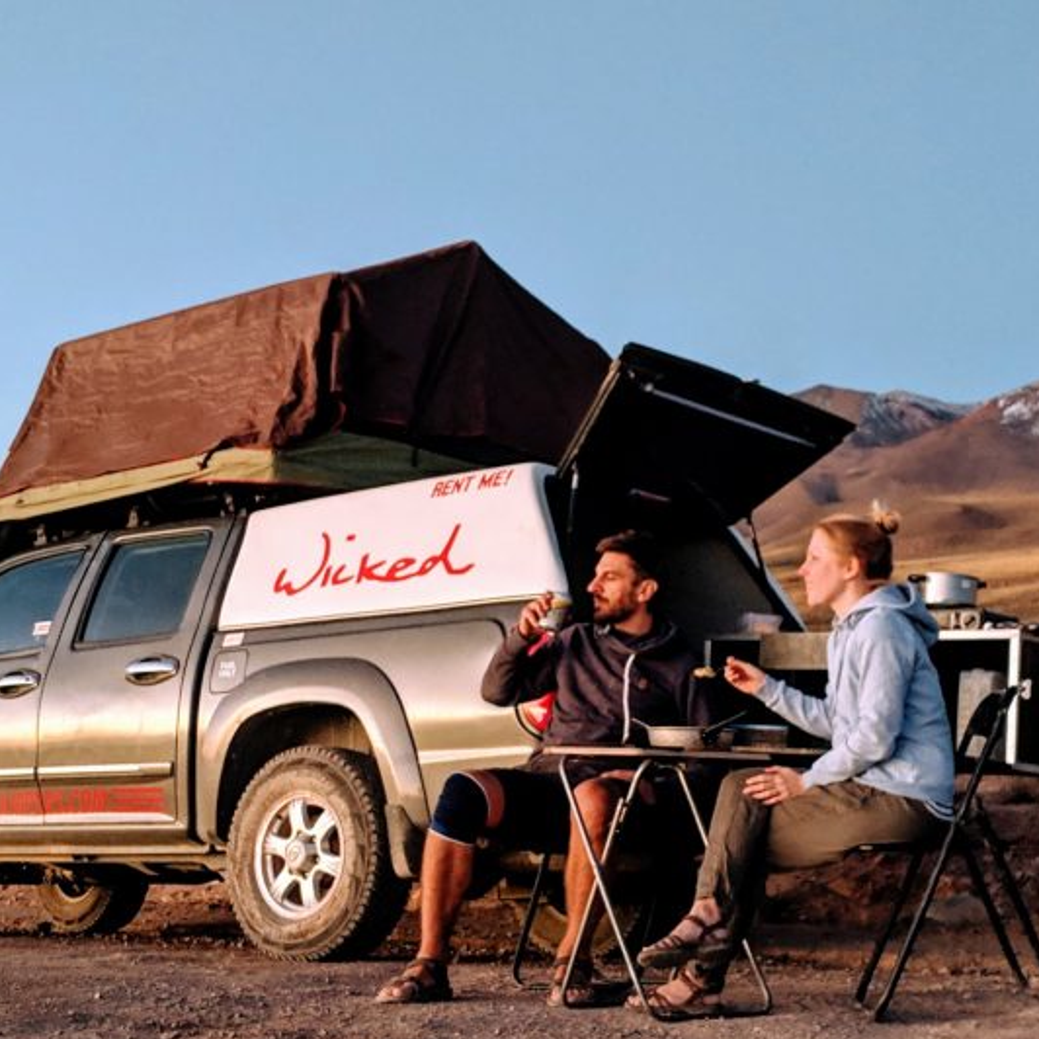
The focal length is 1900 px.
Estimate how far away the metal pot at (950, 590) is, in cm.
691.0
